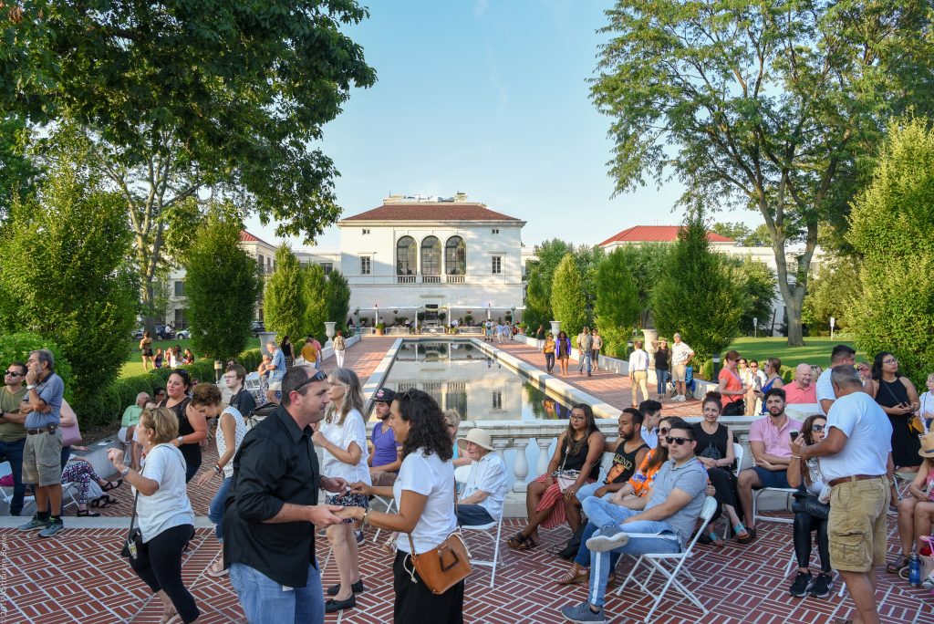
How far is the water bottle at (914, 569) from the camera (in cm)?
450.4
